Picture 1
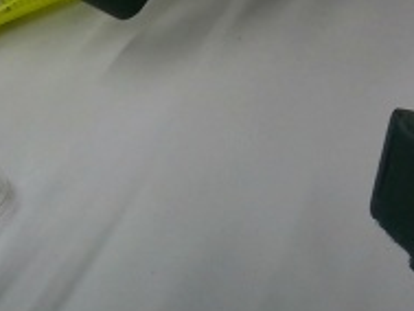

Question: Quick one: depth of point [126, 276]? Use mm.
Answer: Approximately 143 mm.

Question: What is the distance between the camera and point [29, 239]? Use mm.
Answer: 155 mm or so.

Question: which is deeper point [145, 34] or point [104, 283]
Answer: Point [145, 34] is the farther one.

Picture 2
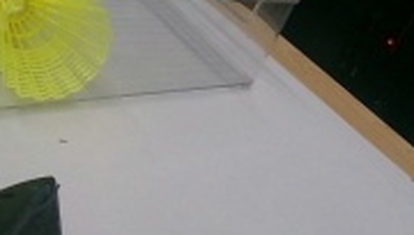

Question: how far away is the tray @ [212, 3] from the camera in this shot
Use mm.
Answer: 308 mm.

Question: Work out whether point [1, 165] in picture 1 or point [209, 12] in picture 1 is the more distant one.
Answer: That would be point [209, 12] in picture 1.

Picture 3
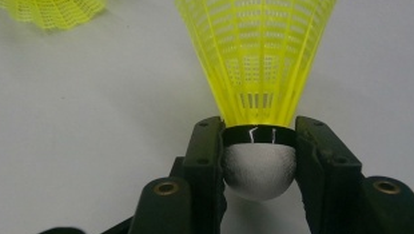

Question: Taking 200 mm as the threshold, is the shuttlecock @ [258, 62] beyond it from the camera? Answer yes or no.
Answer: No

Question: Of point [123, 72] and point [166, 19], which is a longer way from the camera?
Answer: Point [166, 19] sits farther back.

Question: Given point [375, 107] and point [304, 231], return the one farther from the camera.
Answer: Point [375, 107] is more distant.

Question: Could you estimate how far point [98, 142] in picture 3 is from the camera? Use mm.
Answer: Estimated at 139 mm.

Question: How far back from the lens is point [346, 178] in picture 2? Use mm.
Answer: It's about 349 mm away.

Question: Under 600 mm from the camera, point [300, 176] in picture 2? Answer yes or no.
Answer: Yes

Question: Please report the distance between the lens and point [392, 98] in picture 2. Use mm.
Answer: About 1734 mm from the camera.

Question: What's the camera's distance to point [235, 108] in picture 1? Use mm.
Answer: Point [235, 108] in picture 1 sits about 183 mm away.

